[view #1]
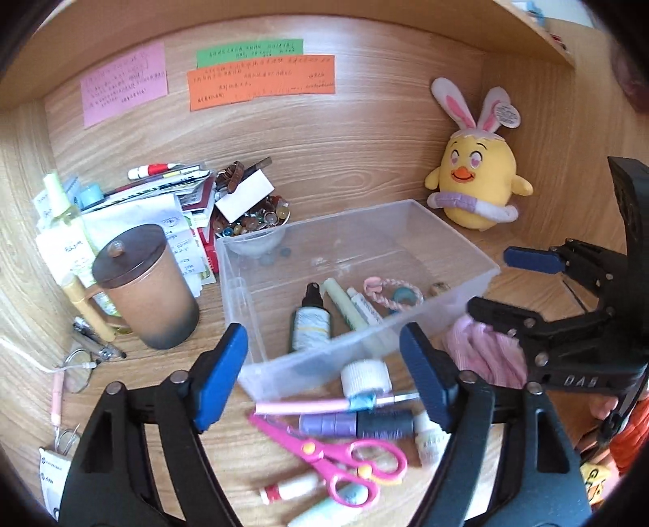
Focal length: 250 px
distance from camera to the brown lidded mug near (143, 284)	0.173 m
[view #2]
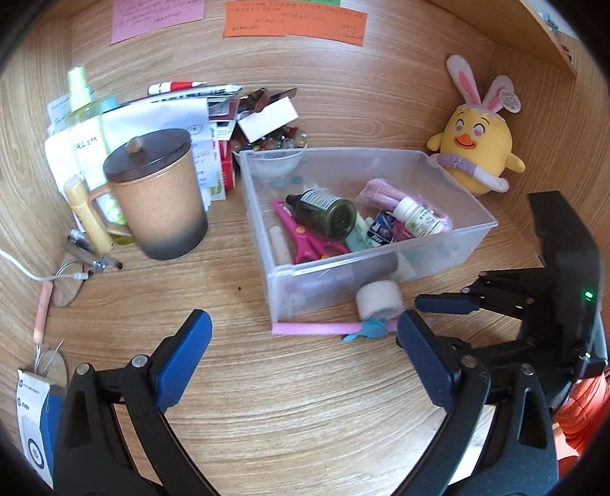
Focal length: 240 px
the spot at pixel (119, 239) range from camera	0.221 m
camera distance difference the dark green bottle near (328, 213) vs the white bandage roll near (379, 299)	0.035 m
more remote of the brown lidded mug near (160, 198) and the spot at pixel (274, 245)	the spot at pixel (274, 245)
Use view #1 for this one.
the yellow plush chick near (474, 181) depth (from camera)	0.328 m
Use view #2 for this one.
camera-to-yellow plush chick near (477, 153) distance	0.299 m
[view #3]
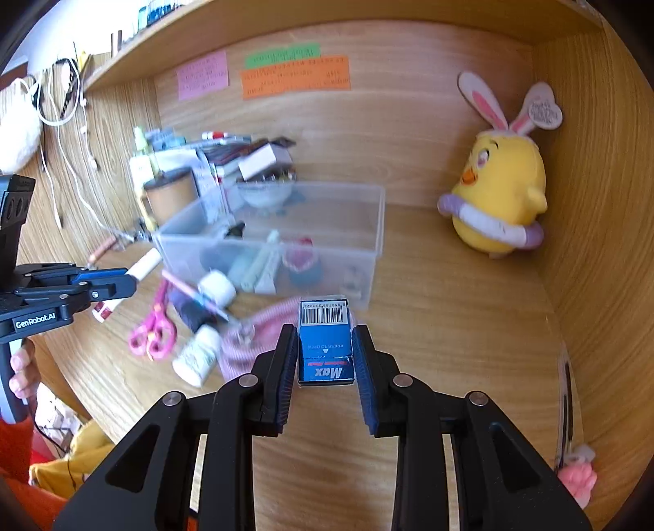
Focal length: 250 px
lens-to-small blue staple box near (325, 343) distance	0.116 m
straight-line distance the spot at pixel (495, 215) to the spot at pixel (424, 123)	0.205 m
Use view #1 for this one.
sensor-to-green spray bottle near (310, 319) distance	0.210 m
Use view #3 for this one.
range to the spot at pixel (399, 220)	0.395 m
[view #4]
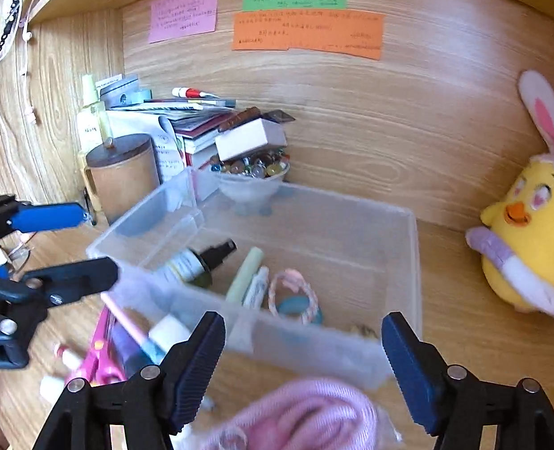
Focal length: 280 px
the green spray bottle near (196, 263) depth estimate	0.233 m
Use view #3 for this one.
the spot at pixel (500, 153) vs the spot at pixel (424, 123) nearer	the spot at pixel (500, 153)
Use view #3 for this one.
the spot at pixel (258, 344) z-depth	0.188 m
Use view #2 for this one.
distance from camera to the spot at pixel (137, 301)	0.183 m
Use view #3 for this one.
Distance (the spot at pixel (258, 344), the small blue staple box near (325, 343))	0.092 m
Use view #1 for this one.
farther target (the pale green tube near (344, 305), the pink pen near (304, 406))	the pale green tube
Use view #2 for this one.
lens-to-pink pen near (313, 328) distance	0.169 m
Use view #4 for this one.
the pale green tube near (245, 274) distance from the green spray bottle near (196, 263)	0.050 m
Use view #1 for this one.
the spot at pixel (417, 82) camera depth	0.322 m
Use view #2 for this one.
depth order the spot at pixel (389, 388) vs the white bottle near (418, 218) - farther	the white bottle near (418, 218)
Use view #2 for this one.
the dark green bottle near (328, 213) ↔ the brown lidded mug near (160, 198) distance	0.149 m
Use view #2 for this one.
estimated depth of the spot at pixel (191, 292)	0.200 m
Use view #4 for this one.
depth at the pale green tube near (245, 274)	0.258 m
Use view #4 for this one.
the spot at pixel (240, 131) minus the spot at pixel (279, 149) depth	-0.056 m
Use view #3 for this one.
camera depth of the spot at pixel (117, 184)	0.395 m
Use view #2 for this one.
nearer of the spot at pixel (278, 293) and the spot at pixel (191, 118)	the spot at pixel (278, 293)
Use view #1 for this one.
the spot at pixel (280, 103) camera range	0.297 m
